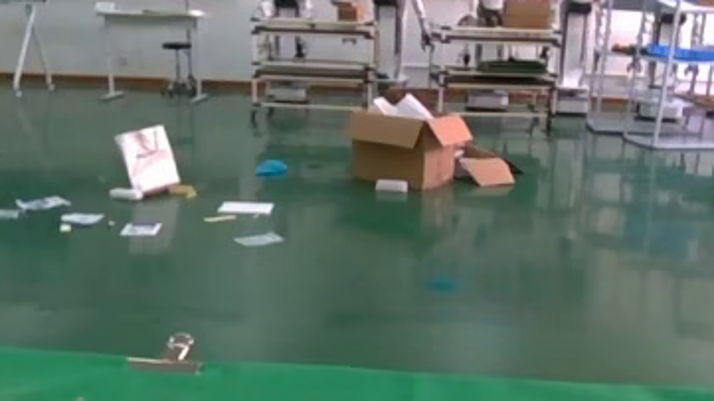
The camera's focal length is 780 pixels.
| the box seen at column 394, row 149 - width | 35 centimeters |
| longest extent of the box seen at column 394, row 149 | 58 centimeters |
